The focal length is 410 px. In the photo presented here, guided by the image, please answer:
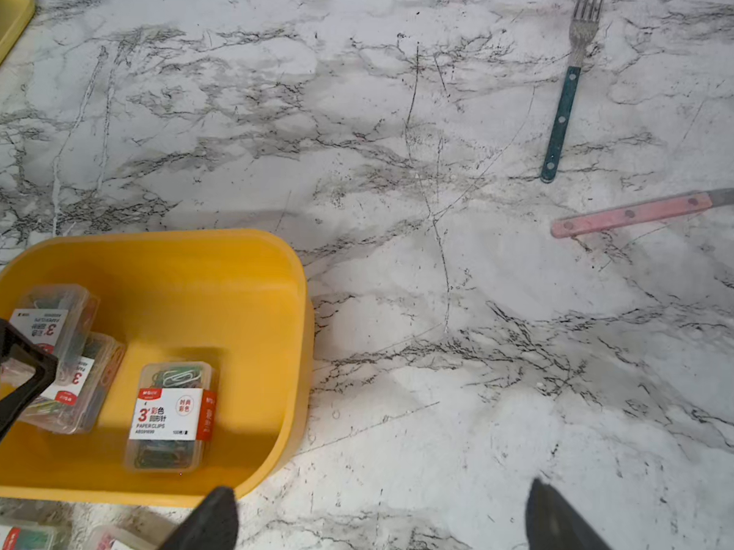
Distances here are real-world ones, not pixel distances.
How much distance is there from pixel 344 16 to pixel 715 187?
1.315 ft

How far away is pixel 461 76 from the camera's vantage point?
16.12 inches

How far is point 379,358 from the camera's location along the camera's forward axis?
31.4 centimetres

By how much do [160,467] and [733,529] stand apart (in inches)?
14.34

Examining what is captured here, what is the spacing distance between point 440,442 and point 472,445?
22mm

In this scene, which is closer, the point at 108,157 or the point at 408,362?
the point at 408,362

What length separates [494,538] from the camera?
256 millimetres

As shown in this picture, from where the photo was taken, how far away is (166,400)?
296 mm

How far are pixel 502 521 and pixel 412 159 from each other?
0.919 feet

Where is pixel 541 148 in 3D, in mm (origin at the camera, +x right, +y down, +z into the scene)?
(157, -105, 362)

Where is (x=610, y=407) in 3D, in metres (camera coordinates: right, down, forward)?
(0.167, 0.085, 0.273)

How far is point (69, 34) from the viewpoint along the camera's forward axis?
0.549 meters

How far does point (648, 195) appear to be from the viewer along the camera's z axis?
12.92 inches

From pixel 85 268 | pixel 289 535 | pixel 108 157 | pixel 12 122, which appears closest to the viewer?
pixel 289 535

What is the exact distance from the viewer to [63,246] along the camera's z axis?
12.84 inches

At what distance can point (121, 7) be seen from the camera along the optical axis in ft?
1.813

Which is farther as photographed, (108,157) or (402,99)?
(108,157)

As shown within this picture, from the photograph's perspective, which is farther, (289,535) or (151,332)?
(151,332)

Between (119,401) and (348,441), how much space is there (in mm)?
187

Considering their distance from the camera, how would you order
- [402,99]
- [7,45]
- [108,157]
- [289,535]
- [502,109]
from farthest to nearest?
[7,45], [108,157], [402,99], [502,109], [289,535]

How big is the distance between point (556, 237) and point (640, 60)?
0.663 feet

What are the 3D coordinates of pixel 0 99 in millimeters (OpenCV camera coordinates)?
(-443, -198, 516)

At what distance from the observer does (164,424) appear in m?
0.290
